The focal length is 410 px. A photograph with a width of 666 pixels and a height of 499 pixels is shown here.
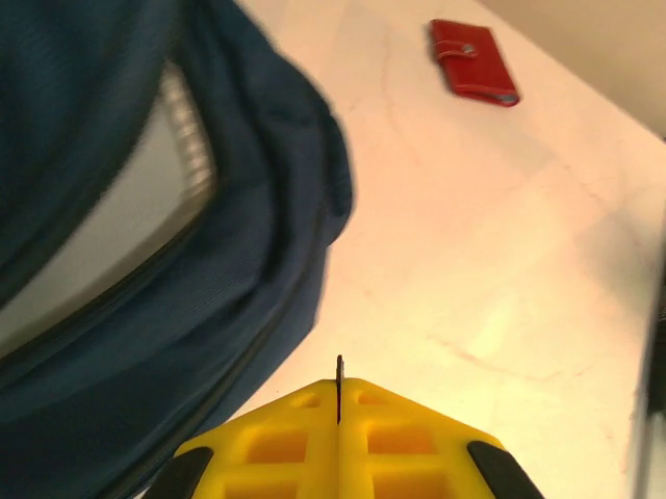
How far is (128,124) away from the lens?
0.712ft

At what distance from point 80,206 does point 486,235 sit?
0.266 meters

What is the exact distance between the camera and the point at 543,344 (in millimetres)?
280

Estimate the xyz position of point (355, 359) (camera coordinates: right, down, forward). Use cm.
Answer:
(1.2, 6.3, 22.9)

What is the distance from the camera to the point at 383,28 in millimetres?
407

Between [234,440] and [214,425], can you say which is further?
[214,425]

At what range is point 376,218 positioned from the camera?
11.18 inches

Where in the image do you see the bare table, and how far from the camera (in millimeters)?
[468, 260], 294 millimeters

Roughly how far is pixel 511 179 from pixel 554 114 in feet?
0.461

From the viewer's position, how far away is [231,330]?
187mm

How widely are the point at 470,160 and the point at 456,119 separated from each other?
1.91 inches

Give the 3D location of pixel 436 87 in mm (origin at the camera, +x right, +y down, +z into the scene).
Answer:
(98, -152, 387)

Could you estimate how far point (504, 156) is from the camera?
0.370 meters

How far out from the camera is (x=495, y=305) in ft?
0.925

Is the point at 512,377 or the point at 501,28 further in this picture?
the point at 501,28

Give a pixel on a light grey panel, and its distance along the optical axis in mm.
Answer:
[104,229], 202 mm

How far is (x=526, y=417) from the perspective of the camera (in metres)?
0.248

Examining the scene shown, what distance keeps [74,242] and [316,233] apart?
122 millimetres

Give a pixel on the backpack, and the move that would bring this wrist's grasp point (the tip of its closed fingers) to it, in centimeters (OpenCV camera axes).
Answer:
[208,343], offset (-5.8, 0.8, 8.9)

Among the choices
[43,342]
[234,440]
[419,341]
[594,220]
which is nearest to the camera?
[234,440]

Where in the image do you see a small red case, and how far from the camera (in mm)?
(474,60), 405 mm
